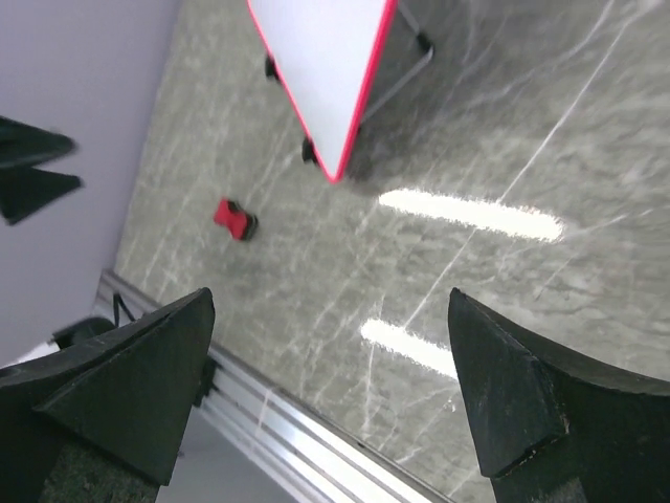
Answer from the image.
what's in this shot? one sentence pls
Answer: Two dark gripper fingers over a grey marble-look surface, with a white panel edged in red at the top, a small red and black object to the left, and a metal rail along the lower left.
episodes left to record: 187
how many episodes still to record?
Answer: 187 episodes
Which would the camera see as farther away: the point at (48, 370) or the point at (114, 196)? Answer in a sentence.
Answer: The point at (114, 196) is farther.
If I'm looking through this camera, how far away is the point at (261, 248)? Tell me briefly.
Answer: Close to 21.0 inches.
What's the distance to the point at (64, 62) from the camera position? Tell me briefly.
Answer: Estimated at 26.3 inches.
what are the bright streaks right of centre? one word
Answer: Reflections
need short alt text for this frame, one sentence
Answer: Gripper view of a veined grey surface with a red-edged white panel and a small red item.
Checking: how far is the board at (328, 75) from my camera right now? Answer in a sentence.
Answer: Its depth is about 15.7 inches.
